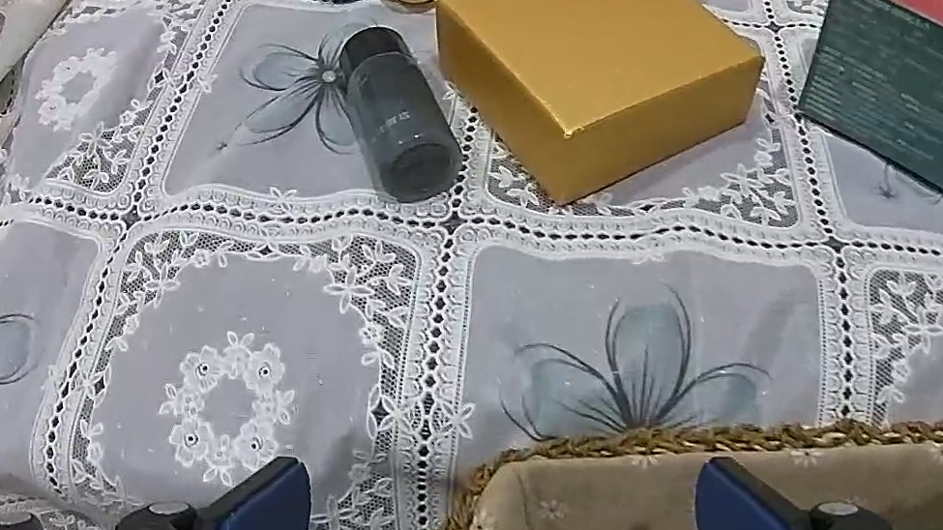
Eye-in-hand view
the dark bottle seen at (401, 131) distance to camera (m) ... 0.22
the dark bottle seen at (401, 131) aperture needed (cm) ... 3
